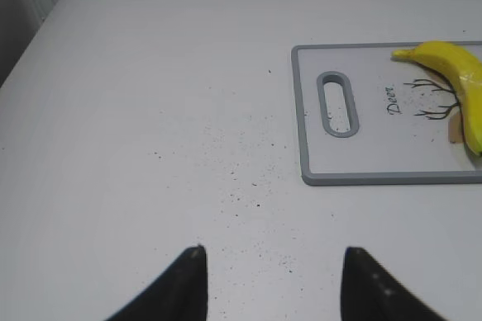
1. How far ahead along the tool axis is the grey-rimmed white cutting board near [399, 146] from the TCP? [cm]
31.1 cm.
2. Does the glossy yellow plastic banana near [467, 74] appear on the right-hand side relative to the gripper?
Yes.
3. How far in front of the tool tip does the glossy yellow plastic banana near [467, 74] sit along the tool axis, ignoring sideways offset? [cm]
36.3 cm.
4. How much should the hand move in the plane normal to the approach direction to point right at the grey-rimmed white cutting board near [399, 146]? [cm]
13.6 cm to the right; 5.5 cm down.
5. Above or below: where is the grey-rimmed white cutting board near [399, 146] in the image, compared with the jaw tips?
Above.
